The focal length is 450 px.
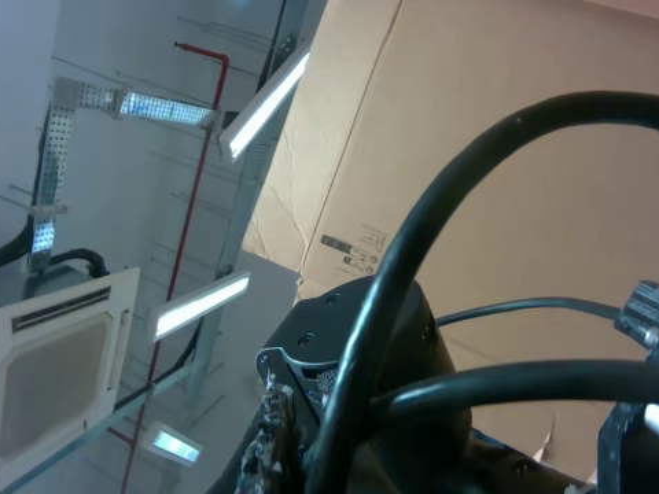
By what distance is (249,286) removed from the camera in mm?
3875

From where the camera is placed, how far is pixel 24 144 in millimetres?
1958

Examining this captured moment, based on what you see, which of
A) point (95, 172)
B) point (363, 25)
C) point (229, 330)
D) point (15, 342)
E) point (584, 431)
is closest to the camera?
point (584, 431)

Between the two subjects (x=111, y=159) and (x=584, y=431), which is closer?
(x=584, y=431)

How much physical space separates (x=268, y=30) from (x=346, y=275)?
3.099 m

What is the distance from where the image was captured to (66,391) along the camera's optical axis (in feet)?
7.469

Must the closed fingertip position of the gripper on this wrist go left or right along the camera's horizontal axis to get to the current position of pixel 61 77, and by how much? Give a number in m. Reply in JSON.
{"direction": "left", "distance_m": 1.170}

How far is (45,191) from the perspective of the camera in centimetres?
199.6

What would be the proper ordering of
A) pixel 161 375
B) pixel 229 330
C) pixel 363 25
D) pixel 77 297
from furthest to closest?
pixel 229 330
pixel 161 375
pixel 77 297
pixel 363 25

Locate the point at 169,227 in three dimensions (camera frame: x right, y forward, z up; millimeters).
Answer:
(-1350, 3722, 168)

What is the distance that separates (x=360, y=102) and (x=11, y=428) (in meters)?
2.190

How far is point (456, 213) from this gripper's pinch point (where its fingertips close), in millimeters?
828

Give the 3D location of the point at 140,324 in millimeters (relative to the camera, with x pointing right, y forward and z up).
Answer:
(-1593, 3712, -654)

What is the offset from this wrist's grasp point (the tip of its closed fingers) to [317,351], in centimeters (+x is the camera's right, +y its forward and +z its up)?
(-0.2, 7.7, -0.6)

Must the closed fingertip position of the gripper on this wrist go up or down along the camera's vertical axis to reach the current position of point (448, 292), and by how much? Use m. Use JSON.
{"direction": "down", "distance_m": 0.056}

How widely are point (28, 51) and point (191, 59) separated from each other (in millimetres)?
1659

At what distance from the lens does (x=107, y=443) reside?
383.3cm

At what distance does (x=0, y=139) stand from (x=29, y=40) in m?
0.438

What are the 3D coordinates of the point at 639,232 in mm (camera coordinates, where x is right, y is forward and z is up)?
(534, 781, 25)

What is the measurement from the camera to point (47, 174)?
1975mm

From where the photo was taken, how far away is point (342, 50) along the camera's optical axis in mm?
942

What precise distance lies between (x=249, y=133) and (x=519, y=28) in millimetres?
2434

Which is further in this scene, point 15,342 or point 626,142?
point 15,342

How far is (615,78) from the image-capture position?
76.4 cm

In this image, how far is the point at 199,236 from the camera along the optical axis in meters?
3.712

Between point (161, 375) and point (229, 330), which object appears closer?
point (161, 375)

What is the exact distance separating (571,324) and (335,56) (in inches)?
27.79
